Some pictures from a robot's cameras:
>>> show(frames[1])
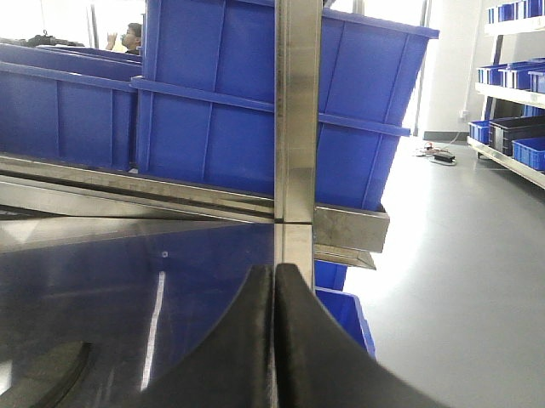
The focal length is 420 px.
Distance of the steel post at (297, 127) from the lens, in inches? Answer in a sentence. From the lens, the steel post at (297, 127) is about 25.2 inches away.
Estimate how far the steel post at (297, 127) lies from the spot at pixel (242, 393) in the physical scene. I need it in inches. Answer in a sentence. The distance from the spot at pixel (242, 393) to the steel post at (297, 127) is 23.3 inches.
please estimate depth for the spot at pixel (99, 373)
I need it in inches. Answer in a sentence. The range from the camera to the spot at pixel (99, 373) is 14.0 inches.
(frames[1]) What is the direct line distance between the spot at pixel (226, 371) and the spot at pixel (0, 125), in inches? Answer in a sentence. The direct distance between the spot at pixel (226, 371) and the spot at pixel (0, 125) works out to 35.6 inches.
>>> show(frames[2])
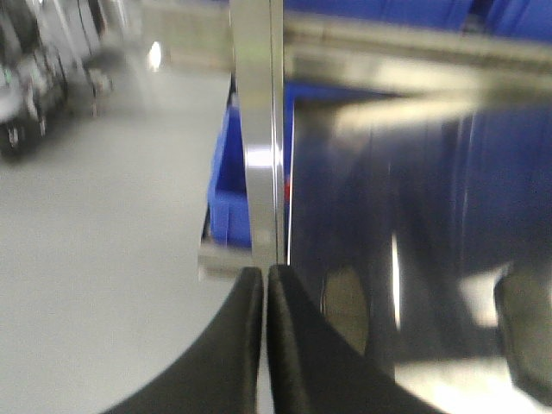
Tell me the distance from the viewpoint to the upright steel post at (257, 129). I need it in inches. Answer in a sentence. From the viewpoint of this photo, the upright steel post at (257, 129) is 24.8 inches away.
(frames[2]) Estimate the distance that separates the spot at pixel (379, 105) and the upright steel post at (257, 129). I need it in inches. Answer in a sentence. The real-world distance between the spot at pixel (379, 105) and the upright steel post at (257, 129) is approximately 6.9 inches.
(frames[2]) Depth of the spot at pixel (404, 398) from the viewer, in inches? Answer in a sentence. The range from the camera to the spot at pixel (404, 398) is 2.5 inches.
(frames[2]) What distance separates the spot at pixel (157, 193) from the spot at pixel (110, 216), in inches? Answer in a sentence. The straight-line distance between the spot at pixel (157, 193) and the spot at pixel (110, 216) is 7.1 inches.
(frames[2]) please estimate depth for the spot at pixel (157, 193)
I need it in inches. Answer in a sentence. The spot at pixel (157, 193) appears at a camera distance of 62.4 inches.
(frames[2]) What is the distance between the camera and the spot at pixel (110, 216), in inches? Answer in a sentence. The distance from the camera to the spot at pixel (110, 216) is 59.5 inches.
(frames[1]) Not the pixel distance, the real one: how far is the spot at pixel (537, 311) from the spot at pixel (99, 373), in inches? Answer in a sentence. In the real scene, the spot at pixel (537, 311) and the spot at pixel (99, 373) are separated by 90.9 inches, point to point.
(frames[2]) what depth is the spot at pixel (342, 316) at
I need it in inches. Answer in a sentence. From where the picture was taken, the spot at pixel (342, 316) is about 12.9 inches away.
